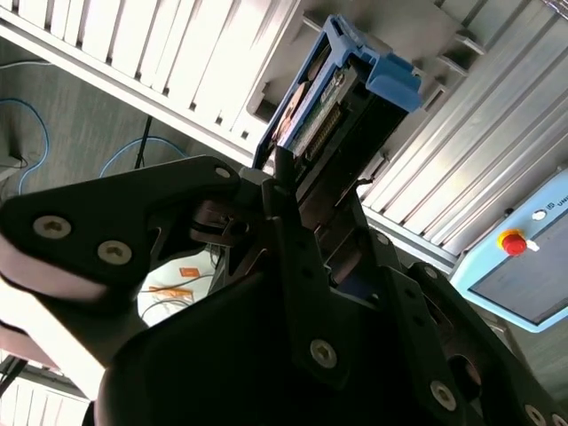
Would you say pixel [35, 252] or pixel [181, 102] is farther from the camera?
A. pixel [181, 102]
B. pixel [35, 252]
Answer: A
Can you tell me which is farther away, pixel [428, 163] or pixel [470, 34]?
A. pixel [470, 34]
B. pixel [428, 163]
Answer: B
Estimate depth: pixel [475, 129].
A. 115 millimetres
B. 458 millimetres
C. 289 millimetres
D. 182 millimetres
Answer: B
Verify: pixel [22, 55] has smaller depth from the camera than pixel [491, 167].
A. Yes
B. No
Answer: B
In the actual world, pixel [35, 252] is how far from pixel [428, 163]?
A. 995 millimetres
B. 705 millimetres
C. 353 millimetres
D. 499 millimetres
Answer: D
